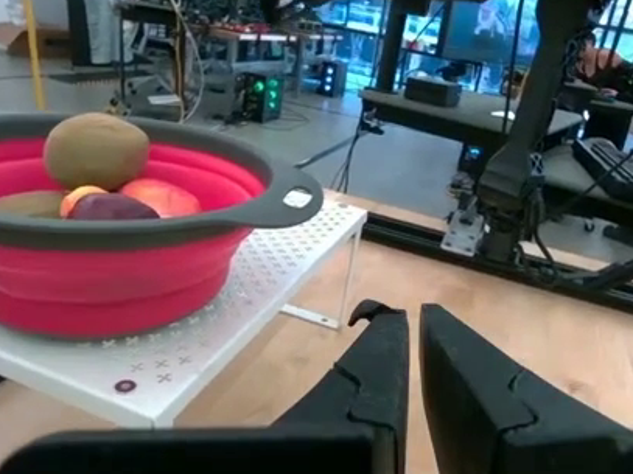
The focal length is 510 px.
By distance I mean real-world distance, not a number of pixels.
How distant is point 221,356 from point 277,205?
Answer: About 3.4 inches, straight-line.
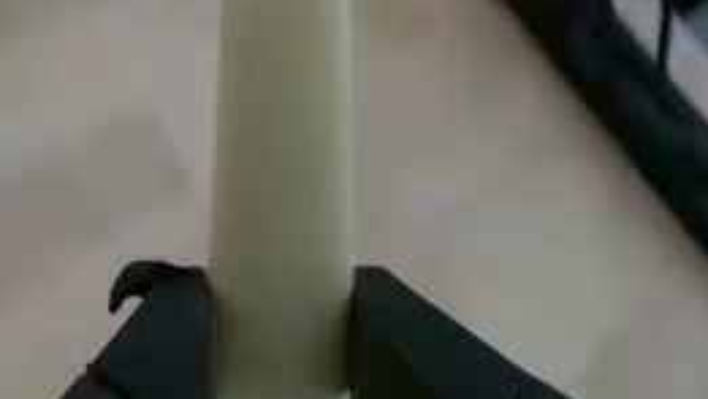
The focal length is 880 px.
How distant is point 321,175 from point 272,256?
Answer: About 0.4 inches, straight-line.
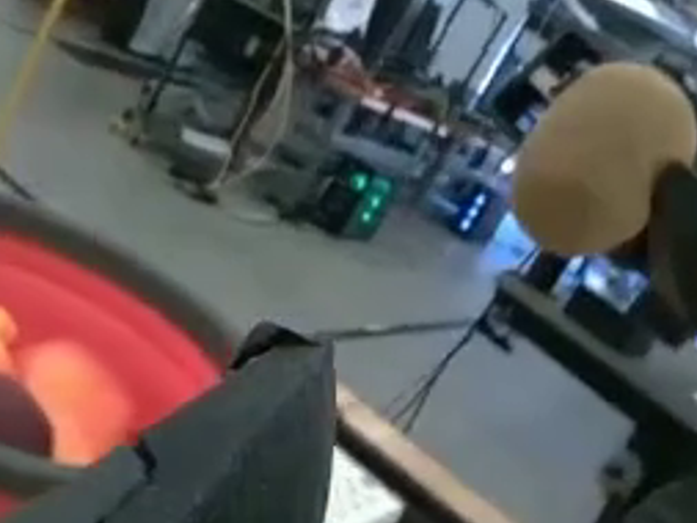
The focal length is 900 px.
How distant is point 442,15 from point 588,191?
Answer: About 209.3 inches, straight-line.
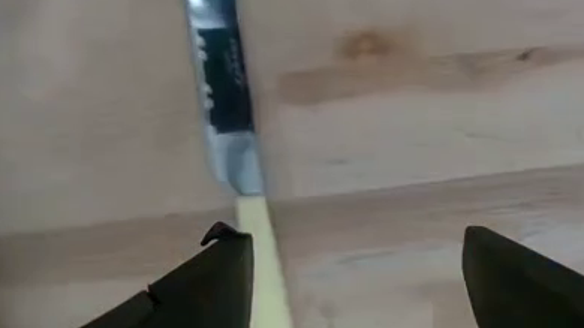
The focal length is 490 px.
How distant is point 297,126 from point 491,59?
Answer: About 2.9 inches, straight-line.
